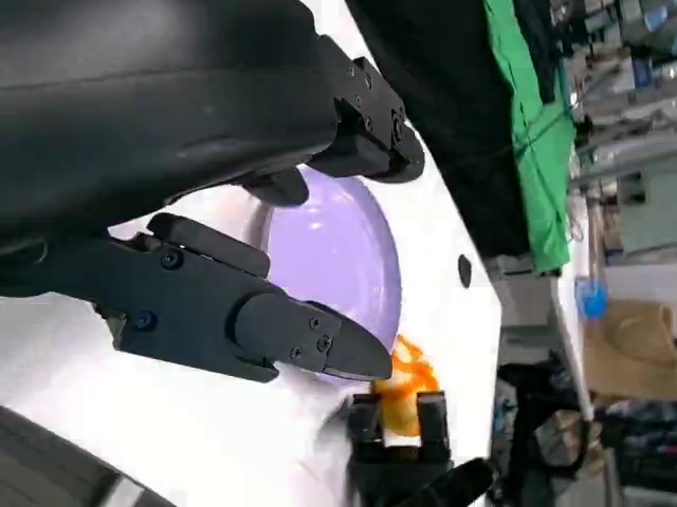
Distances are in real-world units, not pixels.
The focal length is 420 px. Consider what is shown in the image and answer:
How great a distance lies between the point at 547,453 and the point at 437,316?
4.465 ft

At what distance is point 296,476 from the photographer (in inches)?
12.76

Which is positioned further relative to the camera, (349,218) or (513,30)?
(513,30)

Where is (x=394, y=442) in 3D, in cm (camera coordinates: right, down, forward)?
(5.4, 20.2, 44.7)

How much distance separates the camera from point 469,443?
0.617m

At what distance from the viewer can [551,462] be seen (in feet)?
5.226

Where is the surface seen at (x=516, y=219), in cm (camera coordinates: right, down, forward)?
(38.2, -8.0, 92.0)

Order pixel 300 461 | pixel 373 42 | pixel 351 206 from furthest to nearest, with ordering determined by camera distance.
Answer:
pixel 373 42, pixel 351 206, pixel 300 461

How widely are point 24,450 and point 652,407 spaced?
180.0 cm

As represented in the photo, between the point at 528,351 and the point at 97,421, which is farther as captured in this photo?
the point at 528,351

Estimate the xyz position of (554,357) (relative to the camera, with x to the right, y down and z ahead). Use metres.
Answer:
(0.699, 0.342, 1.374)

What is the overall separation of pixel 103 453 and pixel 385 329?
0.892ft

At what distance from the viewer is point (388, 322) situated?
1.413 feet

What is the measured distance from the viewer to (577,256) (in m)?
1.305

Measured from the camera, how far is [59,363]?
20.5cm

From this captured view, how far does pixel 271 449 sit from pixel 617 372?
1335 mm

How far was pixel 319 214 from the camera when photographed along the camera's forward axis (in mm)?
380

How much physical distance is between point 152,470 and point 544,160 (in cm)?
92.2

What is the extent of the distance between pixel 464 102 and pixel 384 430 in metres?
0.647

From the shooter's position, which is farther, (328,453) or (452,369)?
(452,369)

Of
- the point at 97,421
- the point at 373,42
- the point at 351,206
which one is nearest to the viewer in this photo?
the point at 97,421

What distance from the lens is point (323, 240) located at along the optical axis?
0.384m

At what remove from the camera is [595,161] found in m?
1.482
